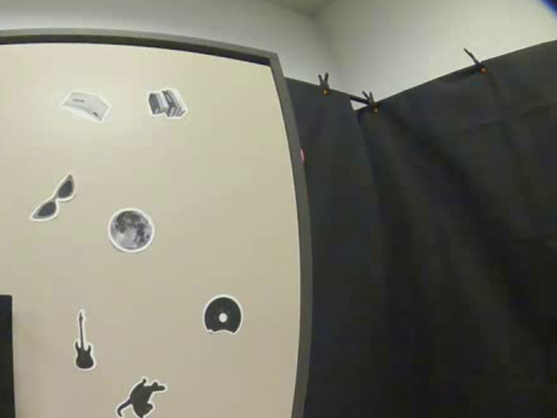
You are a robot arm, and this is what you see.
### What's the 3D distance pixel (276,292) to pixel (106,74)?
Around 342 millimetres.

### Pixel (358,143) from pixel (30,107), distance?
Around 1086 millimetres.

### Distance of pixel (287,61) from the lens?
Around 1464 millimetres.

### For pixel (56,157) and pixel (358,143), whose distance to the camera is larger?
Pixel (358,143).

### Tell me how far it is between pixel (56,157) and pixel (287,61).
Around 1266 millimetres.

### For this image, determine the depth of pixel (30,107).
Around 372 millimetres.

### Who's closer to the camera, pixel (66,132) or pixel (276,292)?
Pixel (66,132).

### Tell me how far into the scene pixel (106,74) sits, measured from the camera.
Around 424 millimetres.

